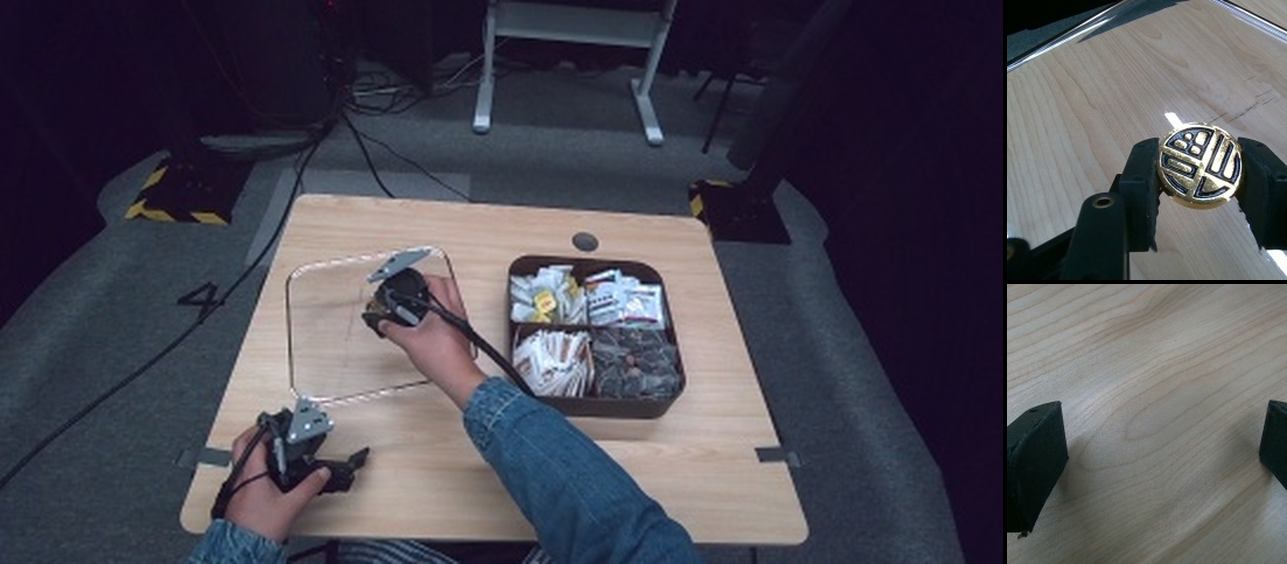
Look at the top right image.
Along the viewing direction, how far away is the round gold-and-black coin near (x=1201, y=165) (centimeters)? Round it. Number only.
9
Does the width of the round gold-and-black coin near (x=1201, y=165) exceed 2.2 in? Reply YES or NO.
NO
